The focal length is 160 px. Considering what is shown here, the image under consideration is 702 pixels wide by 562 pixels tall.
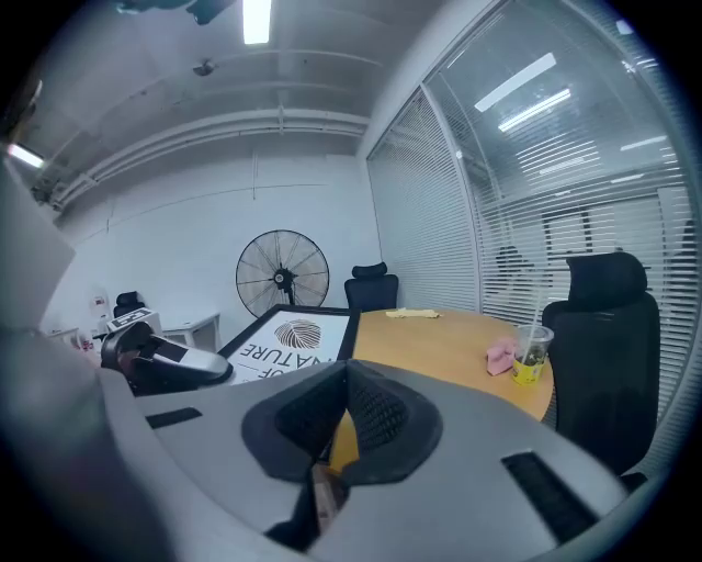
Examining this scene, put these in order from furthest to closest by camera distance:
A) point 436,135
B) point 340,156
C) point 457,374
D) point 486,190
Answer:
point 340,156 > point 436,135 > point 486,190 > point 457,374

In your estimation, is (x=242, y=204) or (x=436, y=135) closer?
(x=436, y=135)

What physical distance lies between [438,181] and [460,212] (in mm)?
278

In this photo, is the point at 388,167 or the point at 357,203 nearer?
the point at 388,167

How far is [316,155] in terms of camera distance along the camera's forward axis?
1.84 meters

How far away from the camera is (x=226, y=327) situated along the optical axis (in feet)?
5.15

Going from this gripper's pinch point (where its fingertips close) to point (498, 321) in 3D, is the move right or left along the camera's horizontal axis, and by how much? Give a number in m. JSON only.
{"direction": "right", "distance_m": 0.683}

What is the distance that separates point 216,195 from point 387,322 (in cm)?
223.3

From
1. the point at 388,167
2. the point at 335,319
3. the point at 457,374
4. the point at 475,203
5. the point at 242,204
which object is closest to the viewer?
the point at 335,319

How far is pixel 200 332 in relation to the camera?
1.44 metres

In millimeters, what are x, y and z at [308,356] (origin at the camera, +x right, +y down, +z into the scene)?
(-49, 95, 186)

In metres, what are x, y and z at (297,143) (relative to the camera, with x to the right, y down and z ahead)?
(-0.675, -1.762, 1.777)

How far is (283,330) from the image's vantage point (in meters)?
0.22

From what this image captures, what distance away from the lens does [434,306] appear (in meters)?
1.13

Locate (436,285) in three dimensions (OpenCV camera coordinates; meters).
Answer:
(0.619, 0.060, 1.104)

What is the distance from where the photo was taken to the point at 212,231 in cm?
152.5

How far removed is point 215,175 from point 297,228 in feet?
4.28

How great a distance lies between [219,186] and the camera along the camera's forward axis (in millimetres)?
1531

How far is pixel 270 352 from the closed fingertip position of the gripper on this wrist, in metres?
0.12

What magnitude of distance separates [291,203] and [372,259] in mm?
1138

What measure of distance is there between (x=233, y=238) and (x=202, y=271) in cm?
51.7

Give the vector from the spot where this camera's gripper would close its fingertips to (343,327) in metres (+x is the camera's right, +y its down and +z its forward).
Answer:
(-0.001, 0.022, 0.135)

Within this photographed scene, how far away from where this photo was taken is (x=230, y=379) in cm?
13.1

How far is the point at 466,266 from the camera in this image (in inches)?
33.50

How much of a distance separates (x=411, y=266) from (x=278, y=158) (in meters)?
2.01

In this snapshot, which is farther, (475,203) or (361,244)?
(361,244)

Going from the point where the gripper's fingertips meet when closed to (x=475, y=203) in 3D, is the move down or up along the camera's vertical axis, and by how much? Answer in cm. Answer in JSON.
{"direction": "up", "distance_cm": 46.6}
